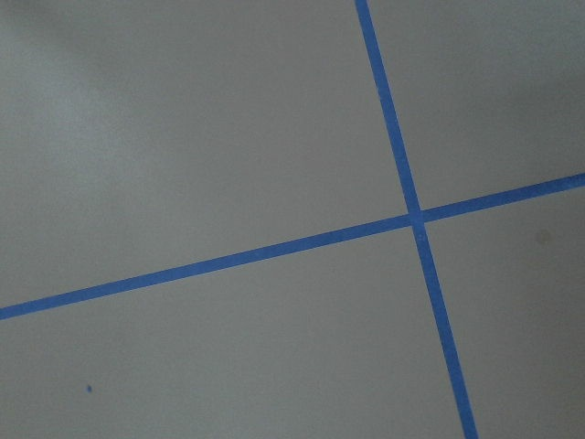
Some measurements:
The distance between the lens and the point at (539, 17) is 34.4 cm.
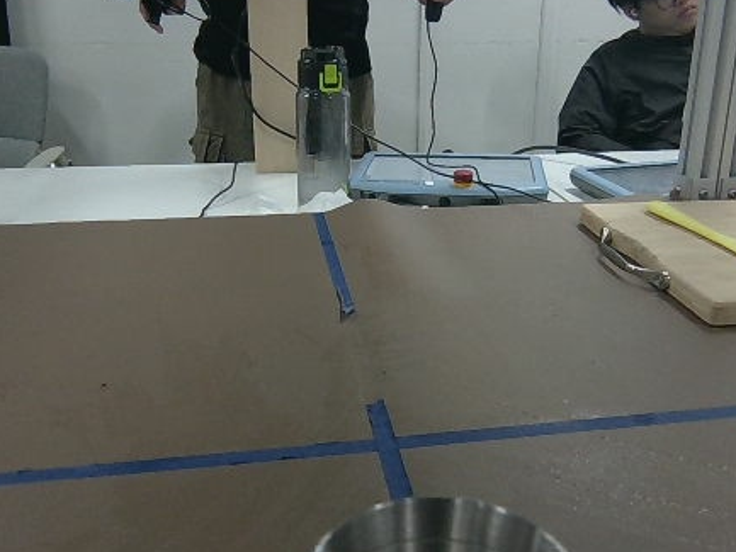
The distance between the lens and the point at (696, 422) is 40.3 cm.
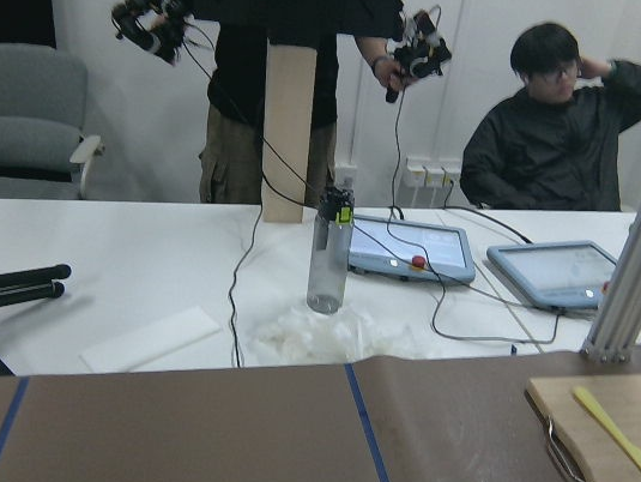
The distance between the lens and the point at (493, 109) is 197.5 cm.
